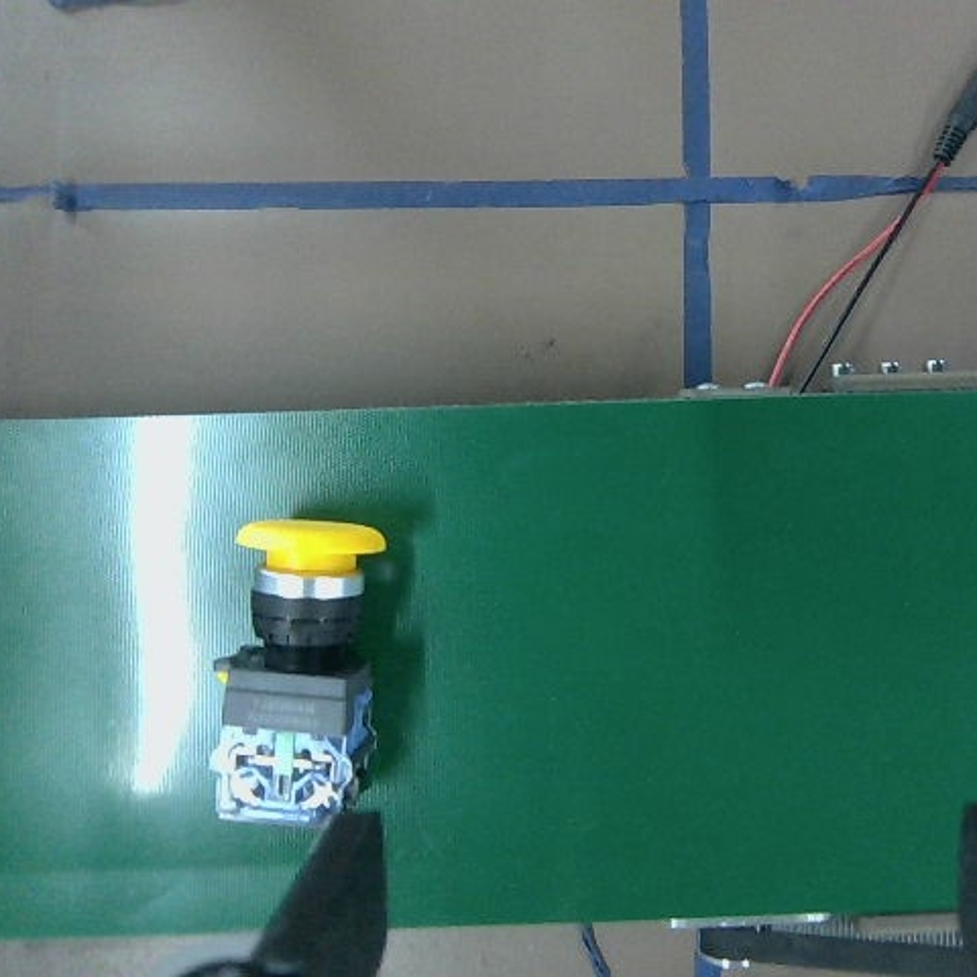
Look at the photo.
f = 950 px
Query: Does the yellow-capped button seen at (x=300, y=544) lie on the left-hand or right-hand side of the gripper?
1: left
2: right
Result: 1: left
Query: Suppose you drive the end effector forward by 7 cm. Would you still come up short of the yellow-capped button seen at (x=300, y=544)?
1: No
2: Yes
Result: 2: Yes
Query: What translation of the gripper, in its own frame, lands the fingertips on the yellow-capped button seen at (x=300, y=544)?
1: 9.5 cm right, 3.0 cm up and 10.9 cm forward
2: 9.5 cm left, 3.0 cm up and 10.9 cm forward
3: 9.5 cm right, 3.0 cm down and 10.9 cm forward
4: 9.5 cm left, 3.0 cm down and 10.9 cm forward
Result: 2: 9.5 cm left, 3.0 cm up and 10.9 cm forward
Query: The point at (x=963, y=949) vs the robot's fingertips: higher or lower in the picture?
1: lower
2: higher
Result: 1: lower
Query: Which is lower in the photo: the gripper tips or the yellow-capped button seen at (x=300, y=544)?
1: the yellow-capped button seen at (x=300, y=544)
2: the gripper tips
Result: 2: the gripper tips
